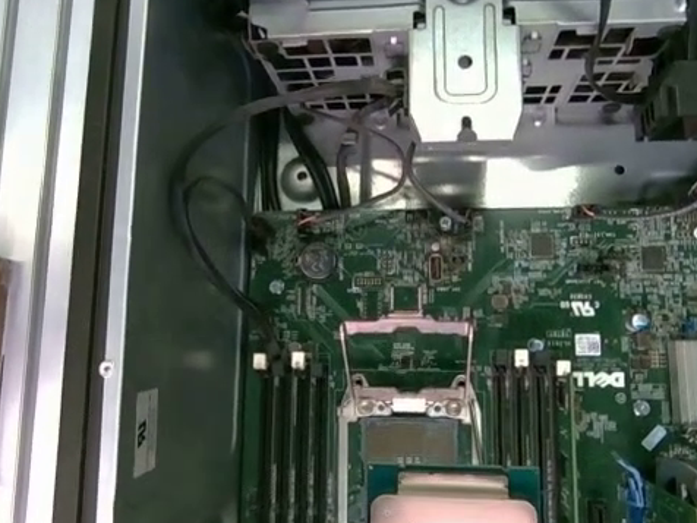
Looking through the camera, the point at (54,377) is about thirty-six centimetres away.
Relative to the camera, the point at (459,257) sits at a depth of thirty-two centimetres.
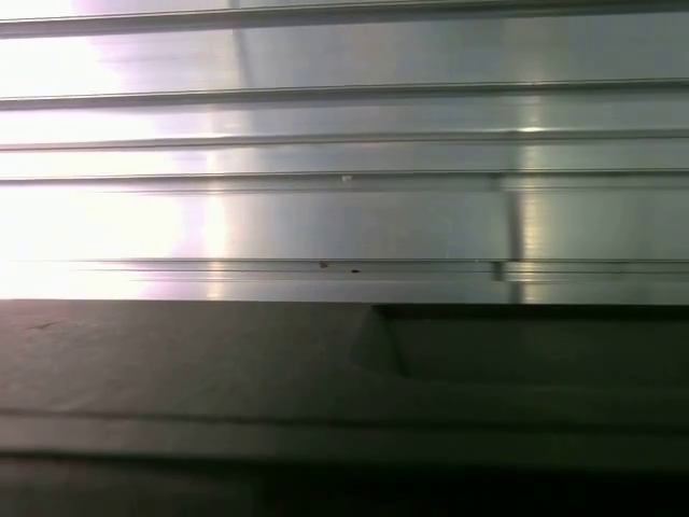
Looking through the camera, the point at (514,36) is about nineteen centimetres away.
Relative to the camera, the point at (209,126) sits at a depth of twenty centimetres.
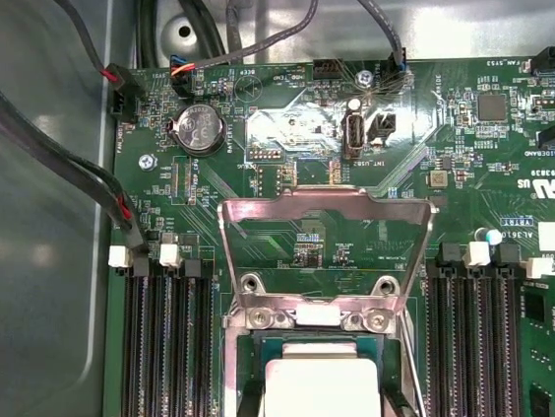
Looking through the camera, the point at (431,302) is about sixteen centimetres away.
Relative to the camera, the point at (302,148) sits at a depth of seventeen centimetres.
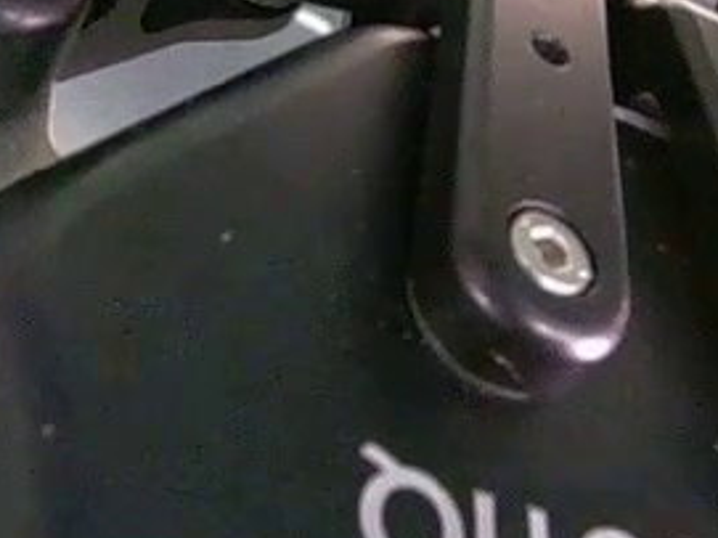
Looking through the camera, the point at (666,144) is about nine centimetres away.
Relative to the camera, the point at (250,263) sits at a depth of six centimetres.
